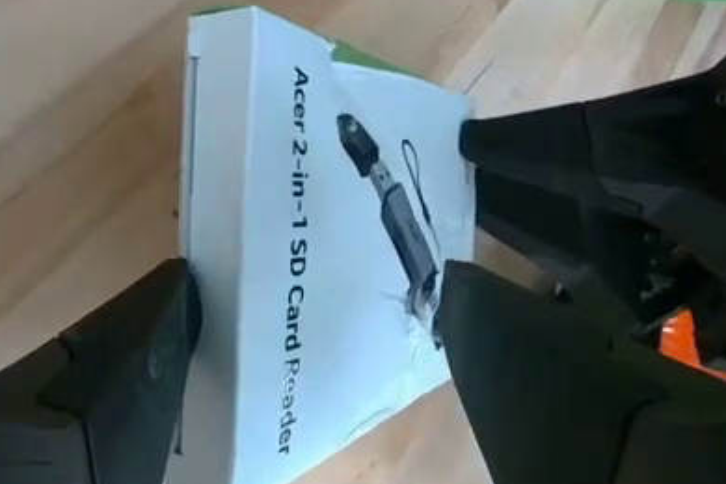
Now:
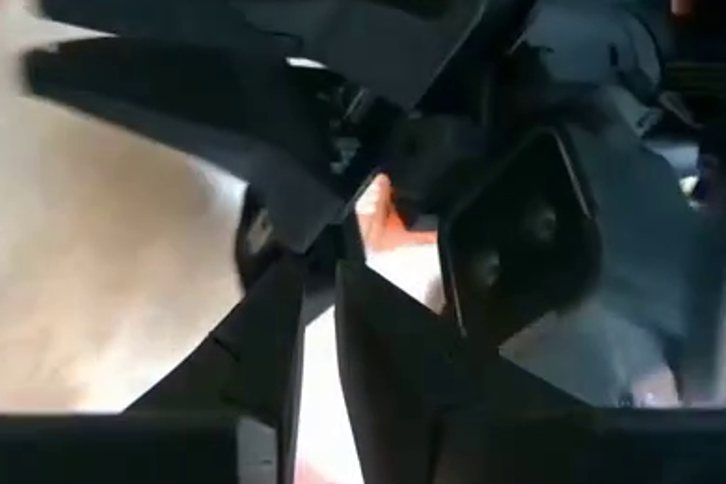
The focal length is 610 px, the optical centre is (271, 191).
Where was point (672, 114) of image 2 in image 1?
moved
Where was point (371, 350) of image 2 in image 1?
on the gripper
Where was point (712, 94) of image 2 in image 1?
moved
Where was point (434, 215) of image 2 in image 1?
moved
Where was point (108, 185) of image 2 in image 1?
hidden
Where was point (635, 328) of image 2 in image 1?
moved
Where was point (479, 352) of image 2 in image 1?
on the gripper
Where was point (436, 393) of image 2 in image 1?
on the gripper
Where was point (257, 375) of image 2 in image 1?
on the gripper
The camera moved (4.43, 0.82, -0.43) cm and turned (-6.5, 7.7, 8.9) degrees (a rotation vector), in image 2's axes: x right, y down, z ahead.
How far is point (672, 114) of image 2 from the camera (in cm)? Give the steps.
Same point in image 1: it moved, so can't triangulate
Estimated depth ≈ 13.0 cm
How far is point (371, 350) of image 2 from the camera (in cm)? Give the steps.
Same point in image 1: it moves with the camera, so can't triangulate
Estimated depth ≈ 8.1 cm
